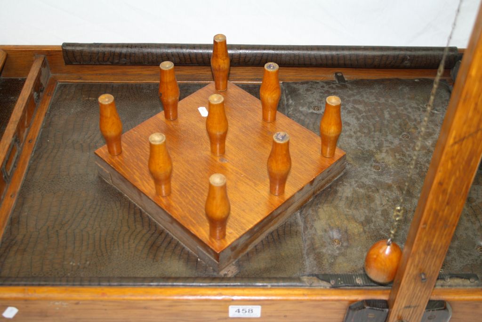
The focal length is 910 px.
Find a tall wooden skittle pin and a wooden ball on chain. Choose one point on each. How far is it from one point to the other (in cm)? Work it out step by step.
Tall wooden skittle pin: pixel (217, 206), depth ≈ 104.5 cm
Wooden ball on chain: pixel (382, 261), depth ≈ 104.7 cm
Offset in the image plane ≈ 20.1 cm
Depth offset = 104.7 - 104.5 = 0.2 cm
Straight-line distance = √(offset in the image plane² + depth offset²) = √(20.1² + 0.2²) = 20.1 cm
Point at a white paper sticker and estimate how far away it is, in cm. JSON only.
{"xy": [245, 311], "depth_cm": 110.4}
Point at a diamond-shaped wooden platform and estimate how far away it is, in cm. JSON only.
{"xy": [232, 165], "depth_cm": 119.6}
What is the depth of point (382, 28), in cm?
148.3
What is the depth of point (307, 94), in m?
1.380
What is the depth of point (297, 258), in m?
1.135
